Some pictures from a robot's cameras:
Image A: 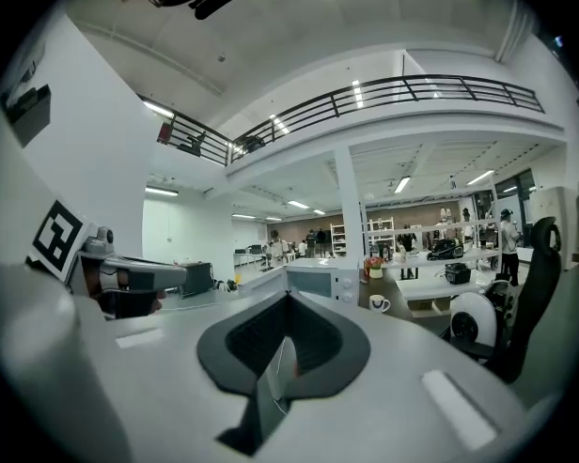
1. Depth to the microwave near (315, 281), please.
0.82 m
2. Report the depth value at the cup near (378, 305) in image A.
0.56 m
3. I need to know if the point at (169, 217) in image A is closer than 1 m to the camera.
no
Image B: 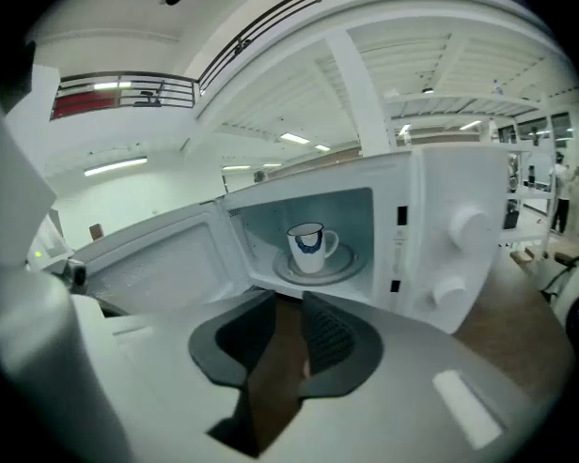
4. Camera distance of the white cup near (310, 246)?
0.25 m
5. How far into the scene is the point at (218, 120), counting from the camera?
1.68 m
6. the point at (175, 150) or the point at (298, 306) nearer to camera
the point at (298, 306)
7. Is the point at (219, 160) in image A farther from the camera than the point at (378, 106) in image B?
yes
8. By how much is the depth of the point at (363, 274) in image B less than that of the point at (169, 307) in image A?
1.70 m
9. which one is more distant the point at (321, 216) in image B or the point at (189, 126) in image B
the point at (189, 126) in image B
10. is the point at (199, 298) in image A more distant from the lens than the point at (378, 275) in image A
yes
